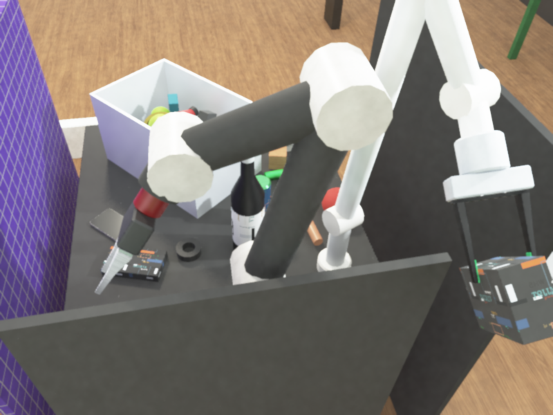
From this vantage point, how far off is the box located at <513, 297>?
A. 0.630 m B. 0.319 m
A. 0.630 m
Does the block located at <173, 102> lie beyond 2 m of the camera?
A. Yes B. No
B. No
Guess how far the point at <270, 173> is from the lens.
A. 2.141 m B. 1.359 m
B. 1.359 m
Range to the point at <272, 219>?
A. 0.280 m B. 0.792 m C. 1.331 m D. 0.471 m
B. 0.792 m
